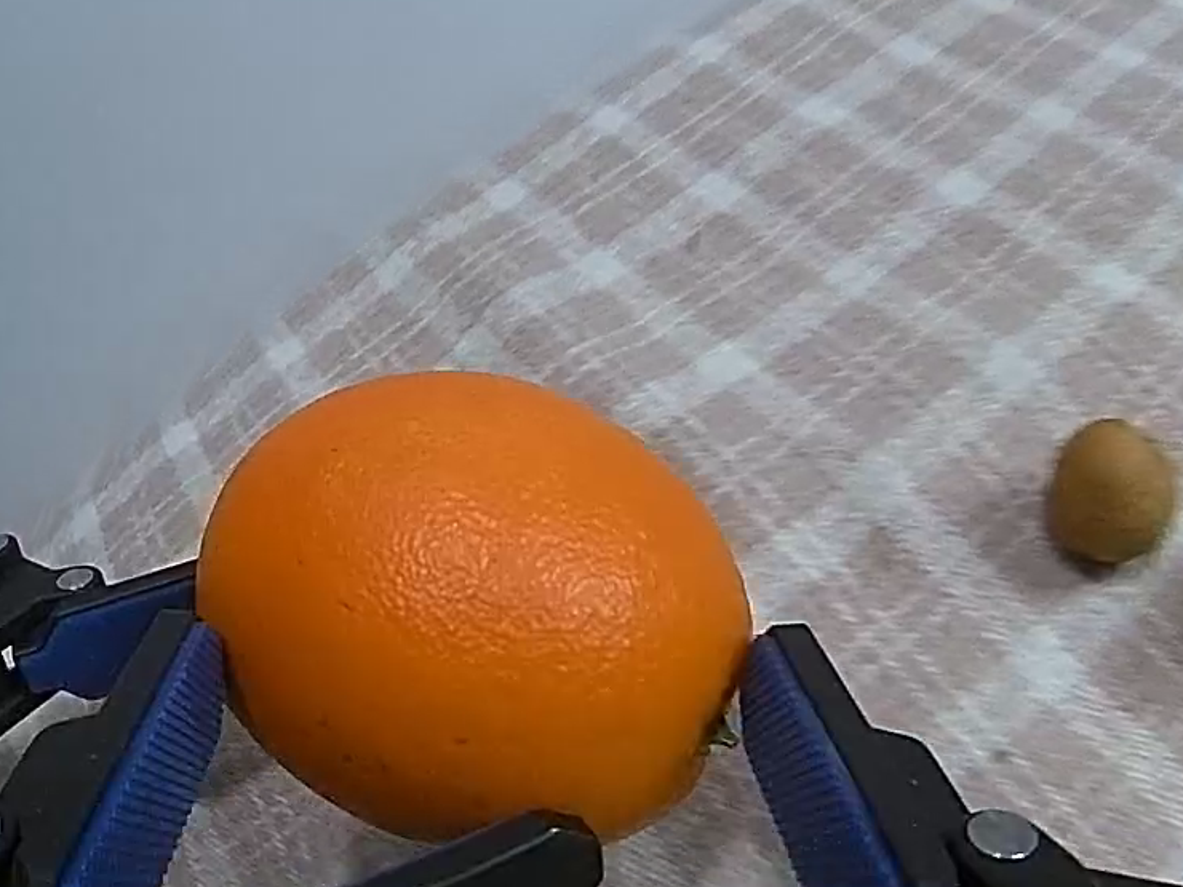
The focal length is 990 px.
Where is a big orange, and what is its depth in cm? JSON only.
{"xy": [469, 604], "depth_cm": 10.5}
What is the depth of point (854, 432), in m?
0.192
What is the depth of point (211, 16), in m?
0.245
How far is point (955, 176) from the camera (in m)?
0.223
